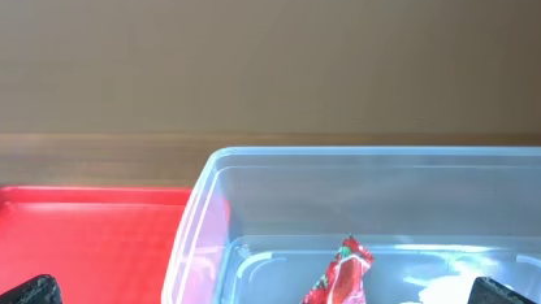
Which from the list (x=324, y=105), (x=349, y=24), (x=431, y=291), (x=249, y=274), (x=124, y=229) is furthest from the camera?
(x=324, y=105)

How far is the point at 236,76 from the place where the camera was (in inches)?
23.42

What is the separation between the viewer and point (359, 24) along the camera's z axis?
1.814 feet

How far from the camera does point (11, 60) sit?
0.602 meters

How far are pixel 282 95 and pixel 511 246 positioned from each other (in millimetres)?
346

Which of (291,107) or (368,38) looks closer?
(368,38)

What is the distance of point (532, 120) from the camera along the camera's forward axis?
0.597 meters

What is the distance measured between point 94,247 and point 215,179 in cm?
15.8

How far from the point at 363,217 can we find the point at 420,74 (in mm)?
297

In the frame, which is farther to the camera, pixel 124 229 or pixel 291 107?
pixel 291 107

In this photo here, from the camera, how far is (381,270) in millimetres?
348

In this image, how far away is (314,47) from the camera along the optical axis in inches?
22.44

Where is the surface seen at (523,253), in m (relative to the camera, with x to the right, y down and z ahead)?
(0.213, 0.086, 0.358)

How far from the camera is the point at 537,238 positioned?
1.187ft

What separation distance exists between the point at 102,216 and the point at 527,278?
39.3 cm

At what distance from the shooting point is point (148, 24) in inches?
22.38

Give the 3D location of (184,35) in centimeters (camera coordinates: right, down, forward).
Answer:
(-11.9, -16.0, 57.3)

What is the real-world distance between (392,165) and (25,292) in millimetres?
298

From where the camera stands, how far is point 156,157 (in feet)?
1.843

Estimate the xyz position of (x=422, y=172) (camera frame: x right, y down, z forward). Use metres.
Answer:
(0.122, 0.016, 0.342)

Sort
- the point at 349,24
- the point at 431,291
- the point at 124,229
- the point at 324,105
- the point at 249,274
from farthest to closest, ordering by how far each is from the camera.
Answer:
1. the point at 324,105
2. the point at 349,24
3. the point at 124,229
4. the point at 249,274
5. the point at 431,291

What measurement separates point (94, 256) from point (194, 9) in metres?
0.339

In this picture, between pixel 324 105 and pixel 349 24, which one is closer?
pixel 349 24
